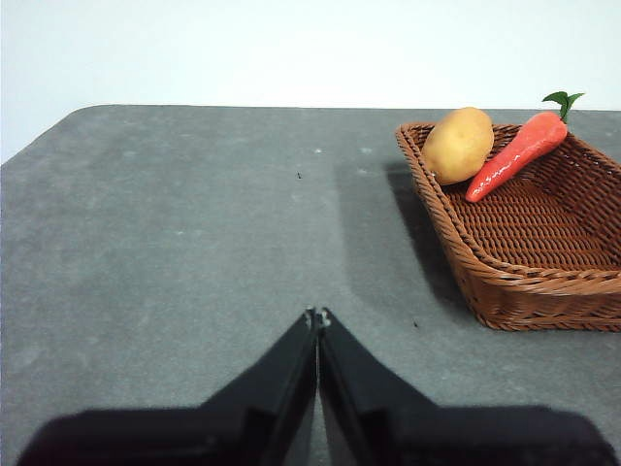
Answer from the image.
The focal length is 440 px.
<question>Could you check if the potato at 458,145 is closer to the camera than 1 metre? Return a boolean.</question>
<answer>True</answer>
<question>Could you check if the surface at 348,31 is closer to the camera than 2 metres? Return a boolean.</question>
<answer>True</answer>
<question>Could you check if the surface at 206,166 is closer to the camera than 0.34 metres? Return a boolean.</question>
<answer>False</answer>
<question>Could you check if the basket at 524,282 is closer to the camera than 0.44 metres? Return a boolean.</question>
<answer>True</answer>
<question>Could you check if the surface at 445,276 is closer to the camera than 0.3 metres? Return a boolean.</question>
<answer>False</answer>
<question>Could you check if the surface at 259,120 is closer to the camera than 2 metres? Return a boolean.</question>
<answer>True</answer>
